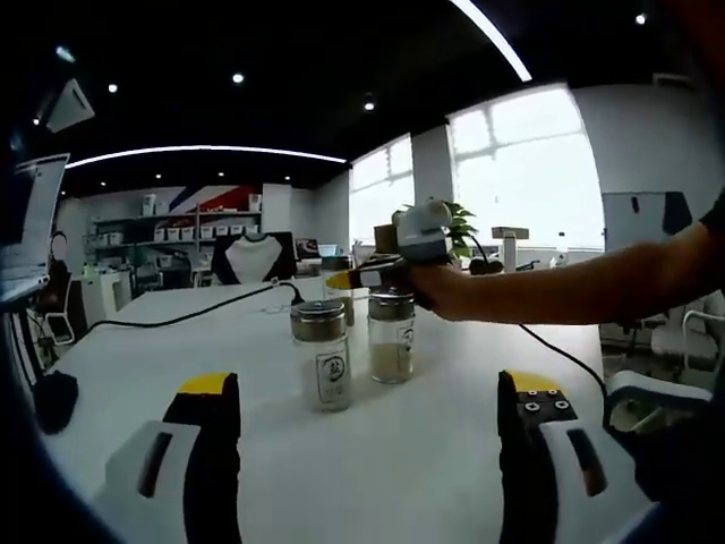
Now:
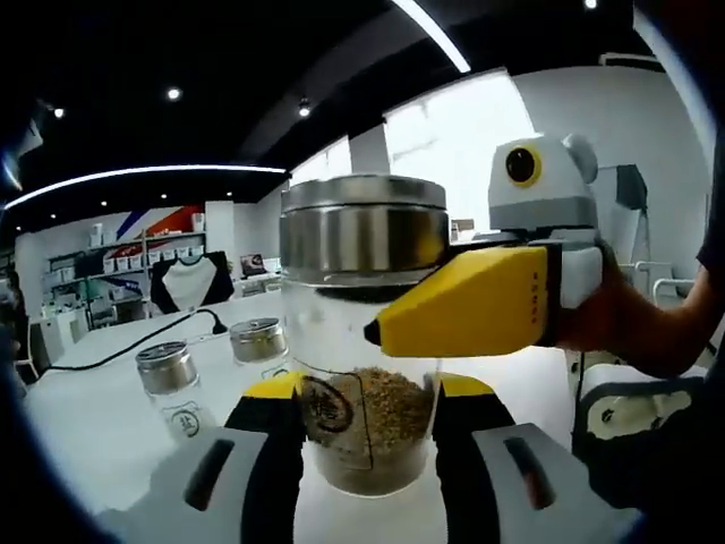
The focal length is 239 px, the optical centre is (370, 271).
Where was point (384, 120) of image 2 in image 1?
[447, 121]
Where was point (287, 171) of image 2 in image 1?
[347, 162]
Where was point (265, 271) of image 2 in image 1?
[319, 256]
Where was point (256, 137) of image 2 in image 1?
[319, 127]
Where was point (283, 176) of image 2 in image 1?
[344, 166]
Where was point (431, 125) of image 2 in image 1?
[492, 131]
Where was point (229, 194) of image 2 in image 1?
[287, 178]
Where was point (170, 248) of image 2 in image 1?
[224, 225]
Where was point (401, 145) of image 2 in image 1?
[463, 148]
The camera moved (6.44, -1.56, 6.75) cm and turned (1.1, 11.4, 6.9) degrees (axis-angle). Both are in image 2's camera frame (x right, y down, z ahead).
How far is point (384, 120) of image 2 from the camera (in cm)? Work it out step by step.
In image 1: (447, 121)
Lens distortion: too large to triangulate
Depth by eye ≈ 261.3 cm
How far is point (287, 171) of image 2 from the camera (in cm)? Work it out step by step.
In image 1: (347, 162)
Lens distortion: too large to triangulate
Depth by eye ≈ 402.7 cm
